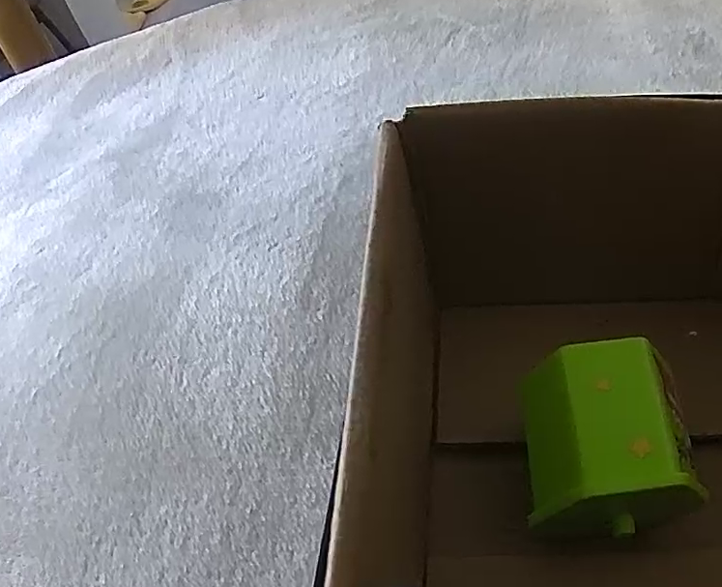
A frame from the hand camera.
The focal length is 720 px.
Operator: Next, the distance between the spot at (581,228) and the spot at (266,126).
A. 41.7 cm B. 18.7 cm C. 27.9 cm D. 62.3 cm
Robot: C. 27.9 cm
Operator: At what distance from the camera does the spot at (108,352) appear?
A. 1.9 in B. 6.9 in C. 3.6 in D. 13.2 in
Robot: D. 13.2 in
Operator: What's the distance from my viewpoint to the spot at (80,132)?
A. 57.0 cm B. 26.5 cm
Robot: A. 57.0 cm
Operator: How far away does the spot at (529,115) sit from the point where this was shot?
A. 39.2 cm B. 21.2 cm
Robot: B. 21.2 cm
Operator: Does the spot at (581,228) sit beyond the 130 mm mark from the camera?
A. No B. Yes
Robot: B. Yes
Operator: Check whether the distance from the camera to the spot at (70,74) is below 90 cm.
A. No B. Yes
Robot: B. Yes
